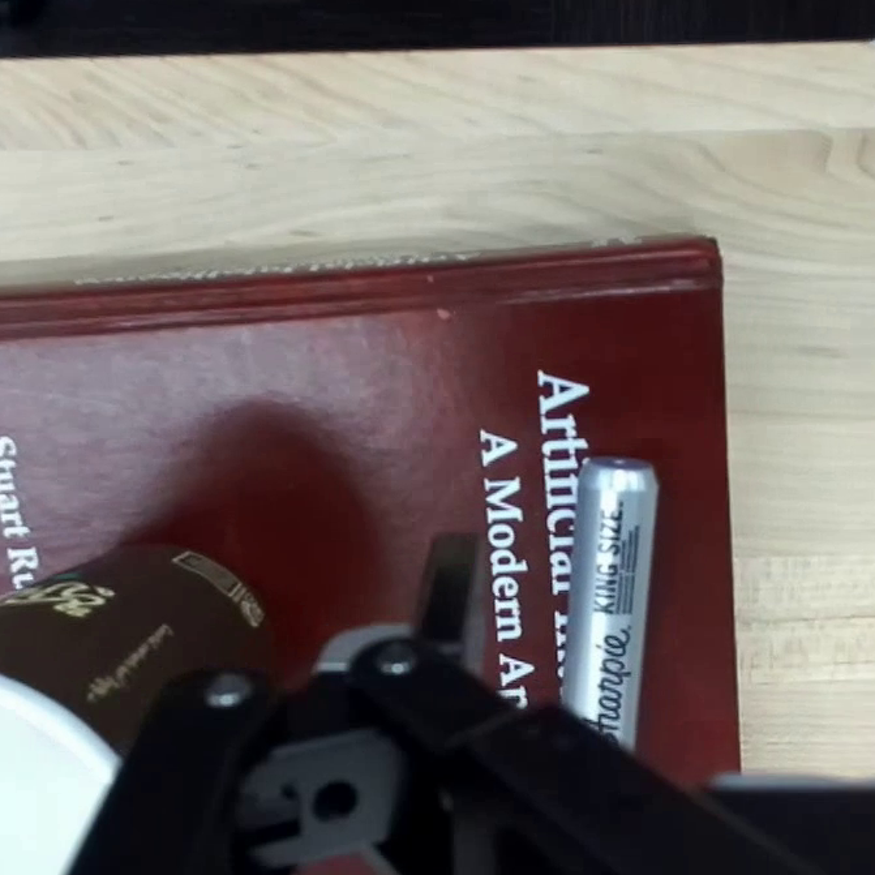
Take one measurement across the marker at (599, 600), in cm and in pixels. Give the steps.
Actual size ~ 1.9 cm
Endpoints: (572, 598), (647, 605)
Size in pixels = sqrt((647 - 572)**2 + (605 - 598)**2) = 75 px
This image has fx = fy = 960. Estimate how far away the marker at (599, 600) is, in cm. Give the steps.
Depth = focal length * actual size / size in pixels = 960 * 1.9 / 75 = 24.3 cm
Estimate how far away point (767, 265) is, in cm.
28.1
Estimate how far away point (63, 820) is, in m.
0.153
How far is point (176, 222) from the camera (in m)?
0.276
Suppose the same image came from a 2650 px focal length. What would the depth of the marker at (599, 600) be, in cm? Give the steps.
Depth = focal length * actual size / size in pixels = 2650 * 1.9 / 75 = 67.1 cm
